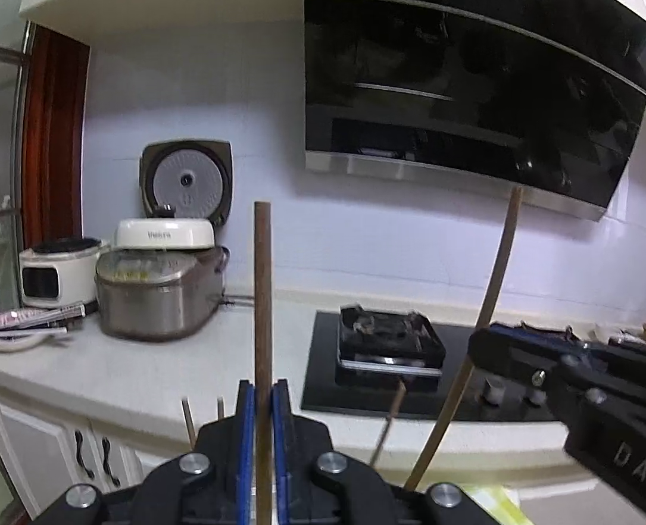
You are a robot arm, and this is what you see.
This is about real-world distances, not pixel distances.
straight-line distance the spot at pixel (65, 183) to the spot at pixel (467, 250):
124.0 centimetres
viewer distance to the spot at pixel (372, 183):
97.6 centimetres
camera range to the spot at pixel (531, 101):
69.9 centimetres
